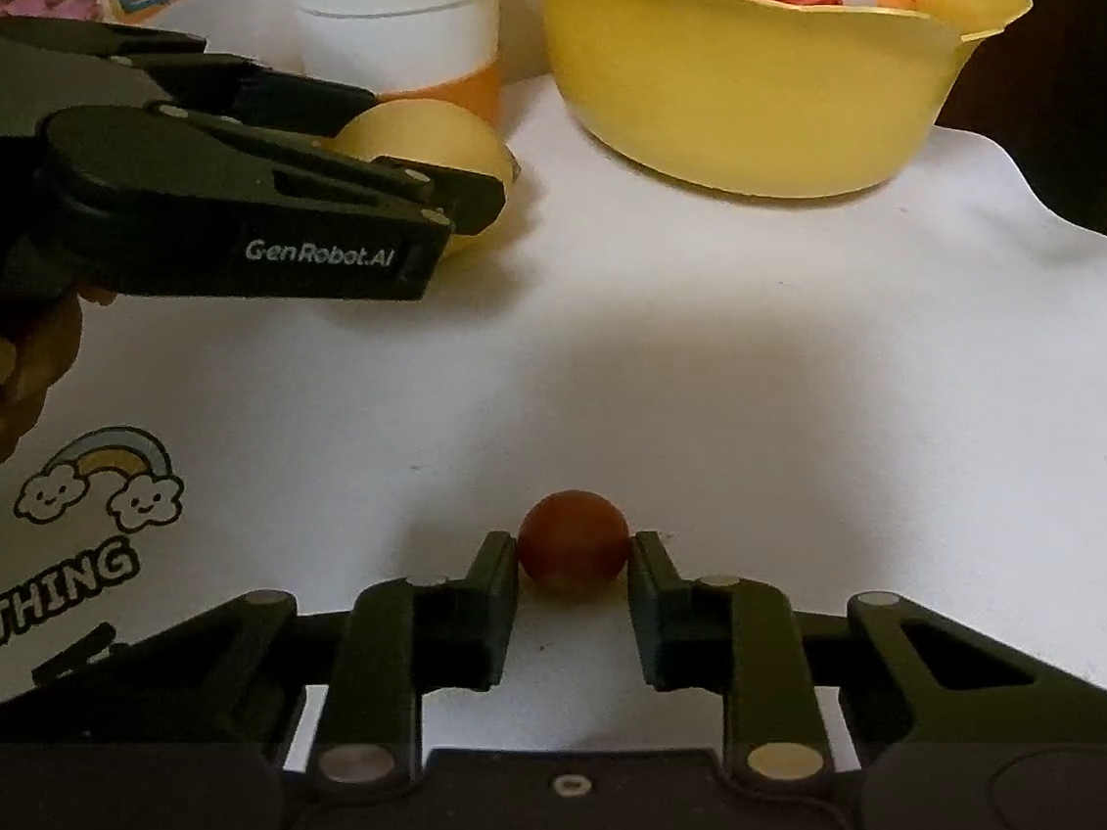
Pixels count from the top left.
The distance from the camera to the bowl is 22.4 cm.
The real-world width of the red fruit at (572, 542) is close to 2.1 cm.
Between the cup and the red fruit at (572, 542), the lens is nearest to the red fruit.
